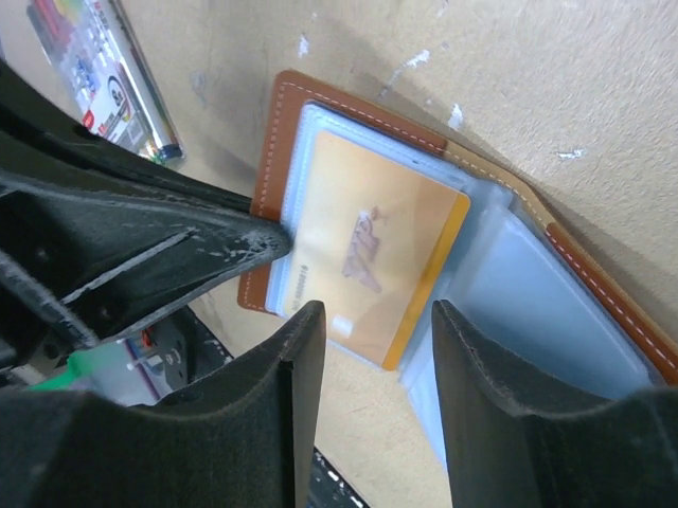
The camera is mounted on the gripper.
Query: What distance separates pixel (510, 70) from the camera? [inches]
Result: 4.8 in
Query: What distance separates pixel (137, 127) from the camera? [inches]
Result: 10.7 in
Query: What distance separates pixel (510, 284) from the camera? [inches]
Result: 4.8 in
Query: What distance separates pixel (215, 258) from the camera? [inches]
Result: 7.0 in
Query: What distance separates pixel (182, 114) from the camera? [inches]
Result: 10.2 in
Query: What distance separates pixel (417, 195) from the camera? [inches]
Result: 5.5 in
